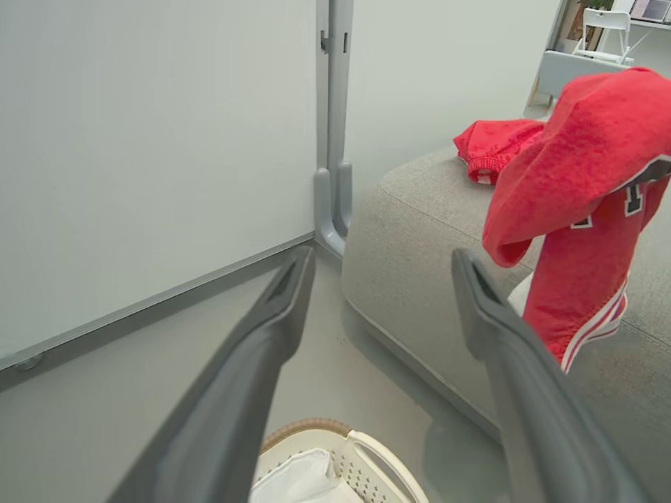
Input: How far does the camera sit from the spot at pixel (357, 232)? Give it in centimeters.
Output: 54.3 centimeters.
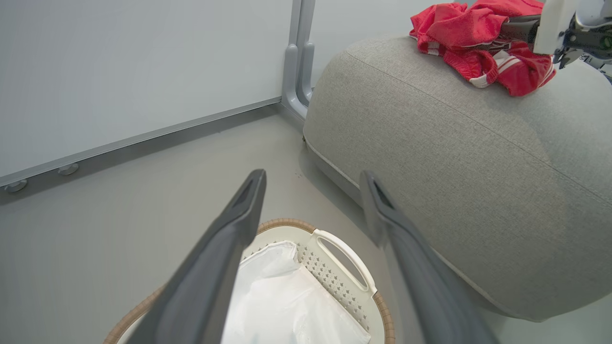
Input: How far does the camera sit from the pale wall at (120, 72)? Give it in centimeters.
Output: 42.7 centimeters.
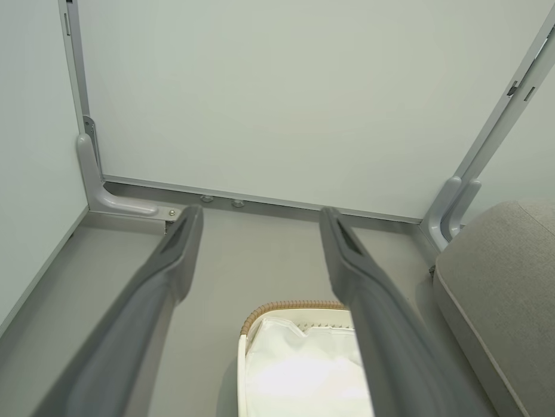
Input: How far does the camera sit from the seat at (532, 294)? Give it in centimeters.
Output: 47.7 centimeters.
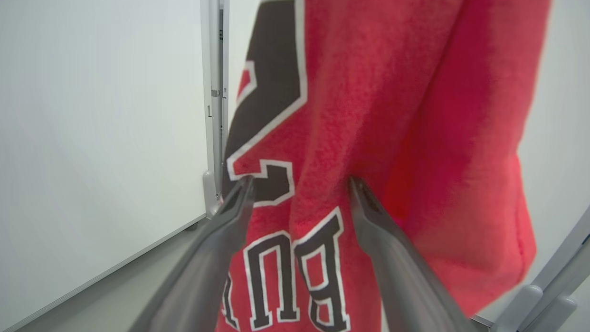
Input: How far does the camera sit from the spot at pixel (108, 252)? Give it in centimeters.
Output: 58.0 centimeters.
